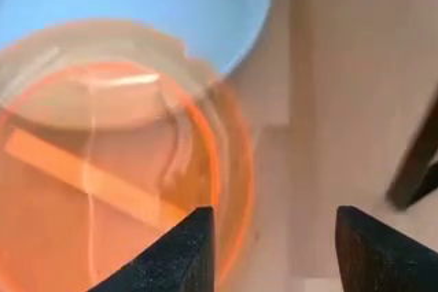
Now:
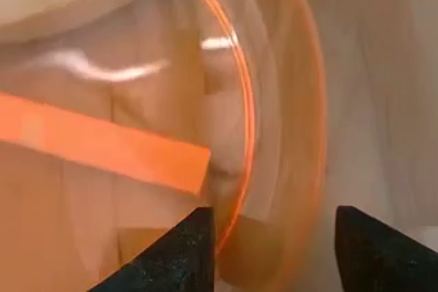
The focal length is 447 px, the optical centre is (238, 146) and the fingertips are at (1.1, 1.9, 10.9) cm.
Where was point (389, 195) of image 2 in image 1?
[288, 256]
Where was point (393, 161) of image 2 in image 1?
[293, 237]
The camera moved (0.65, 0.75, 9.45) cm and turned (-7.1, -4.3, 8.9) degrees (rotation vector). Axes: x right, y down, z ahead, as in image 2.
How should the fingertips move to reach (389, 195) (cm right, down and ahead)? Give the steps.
In image 1: (288, 256)
Lens distortion: small
Corrected for the turn = (288, 256) rotated by (7.1, 4.3, -8.9) degrees = (333, 188)
Shift in x = 333 − 389 = -56 px
Pixels from centre = 333 − 238 = 95 px
Depth = (focal length × move right − pixels from centre × move ahead) ÷ shift = (447 × 0.65 − 95 × 9.45) ÷ (-56) = (290.55 − 897.75) ÷ (-56) = -607.2 ÷ (-56) = 10.8 cm
Right of the camera = (x − centre x) × depth ÷ focal length = (389 − 238) × 10.8 ÷ 447 = 3.6 cm
Down from the camera = (y − centre y) × depth ÷ focal length = (195 − 146) × 10.8 ÷ 447 = 1.2 cm
Offset = (right, down, depth) − fingertips = (3.6, 1.2, 10.8) − (1.1, 1.9, 10.9) = (2.5, -0.7, -0.1) cm
Between the fingers? maybe
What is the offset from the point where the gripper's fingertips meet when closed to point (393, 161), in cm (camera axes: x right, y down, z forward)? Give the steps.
In image 1: (293, 237)
Lens distortion: small
Corrected for the turn = (293, 237) rotated by (7.1, 4.3, -8.9) degrees = (335, 169)
Shift in x = 335 − 393 = -58 px
Pixels from centre = 335 − 238 = 97 px
Depth = (focal length × move right − pixels from centre × move ahead) ÷ shift = (447 × 0.65 − 97 × 9.45) ÷ (-58) = (290.55 − 916.65) ÷ (-58) = -626.1 ÷ (-58) = 10.8 cm
Right of the camera = (x − centre x) × depth ÷ focal length = (393 − 238) × 10.8 ÷ 447 = 3.7 cm
Down from the camera = (y − centre y) × depth ÷ focal length = (161 − 146) × 10.8 ÷ 447 = 0.4 cm
Offset = (right, down, depth) − fingertips = (3.7, 0.4, 10.8) − (1.1, 1.9, 10.9) = (2.6, -1.5, -0.1) cm
Between the fingers? maybe
